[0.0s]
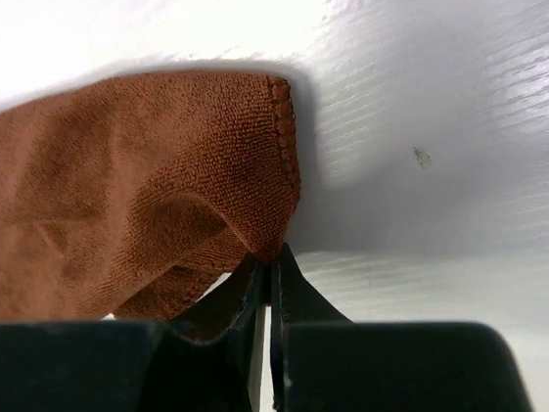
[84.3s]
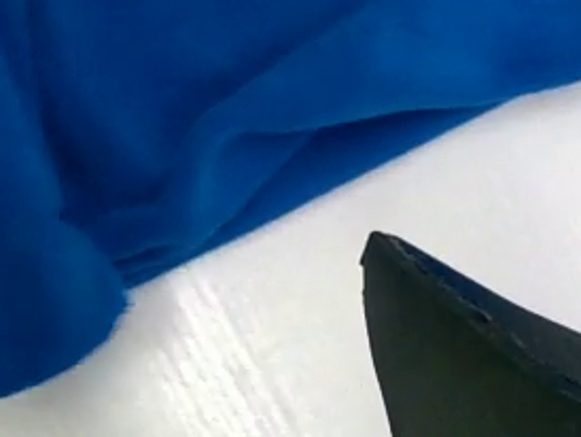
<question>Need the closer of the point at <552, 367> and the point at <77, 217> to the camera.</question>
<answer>the point at <552, 367></answer>
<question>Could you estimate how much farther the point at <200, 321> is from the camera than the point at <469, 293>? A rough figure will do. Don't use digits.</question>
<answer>fifteen centimetres</answer>
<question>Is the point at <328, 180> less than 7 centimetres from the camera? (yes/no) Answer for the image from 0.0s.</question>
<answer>no</answer>
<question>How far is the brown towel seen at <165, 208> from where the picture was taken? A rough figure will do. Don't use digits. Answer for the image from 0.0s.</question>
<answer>fourteen centimetres</answer>
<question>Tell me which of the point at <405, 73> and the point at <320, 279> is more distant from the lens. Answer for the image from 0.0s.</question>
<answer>the point at <320, 279></answer>
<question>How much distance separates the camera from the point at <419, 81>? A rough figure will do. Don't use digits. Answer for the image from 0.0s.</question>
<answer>ten centimetres</answer>
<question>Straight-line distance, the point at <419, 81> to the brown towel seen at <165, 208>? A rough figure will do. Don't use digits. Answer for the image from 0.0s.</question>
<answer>nine centimetres</answer>
